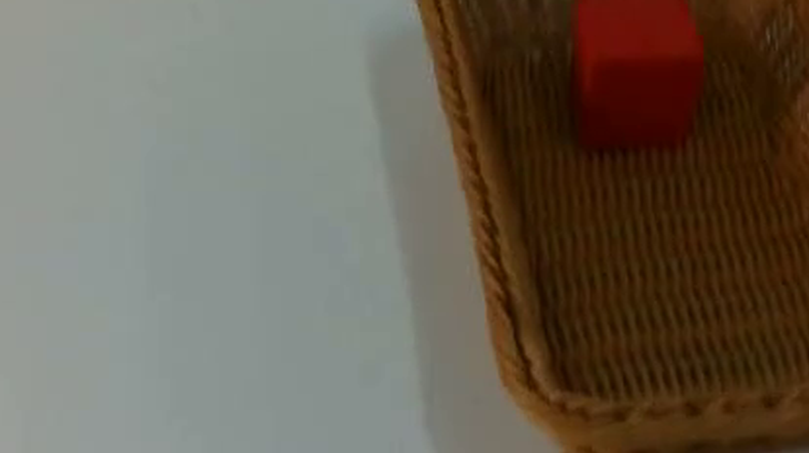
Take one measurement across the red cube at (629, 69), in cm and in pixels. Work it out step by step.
Physical size ≈ 5.4 cm
Edges: (575, 69), (702, 69)
Size in pixels = 702 - 575 = 127 px
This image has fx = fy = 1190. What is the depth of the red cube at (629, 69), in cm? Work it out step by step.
Distance = focal length × physical size / size in pixels = 1190 × 5.4 / 127 = 50.6 cm
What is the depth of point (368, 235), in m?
0.553
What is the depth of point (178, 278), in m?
0.541
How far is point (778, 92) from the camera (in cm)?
56.5
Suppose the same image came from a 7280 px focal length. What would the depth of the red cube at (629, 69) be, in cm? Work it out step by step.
Distance = focal length × physical size / size in pixels = 7280 × 5.4 / 127 = 309.5 cm
